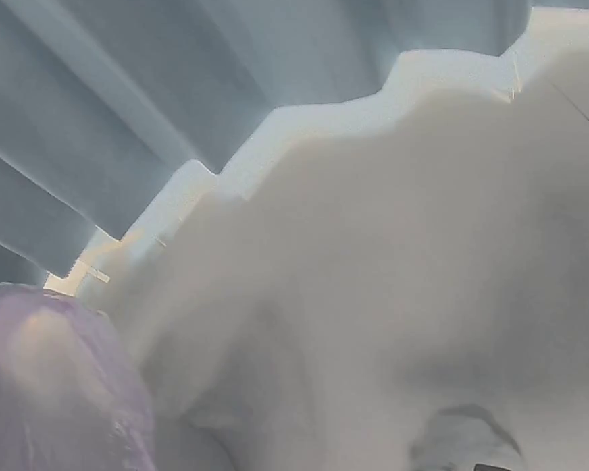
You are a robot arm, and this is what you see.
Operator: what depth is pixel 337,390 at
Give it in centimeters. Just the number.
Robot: 27
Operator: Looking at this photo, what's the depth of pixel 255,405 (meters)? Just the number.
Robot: 0.30
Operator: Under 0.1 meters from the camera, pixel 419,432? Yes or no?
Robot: No.
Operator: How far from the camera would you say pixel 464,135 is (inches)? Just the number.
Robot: 14
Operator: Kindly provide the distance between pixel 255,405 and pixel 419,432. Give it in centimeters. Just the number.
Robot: 16
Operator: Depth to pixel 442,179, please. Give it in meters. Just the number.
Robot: 0.33
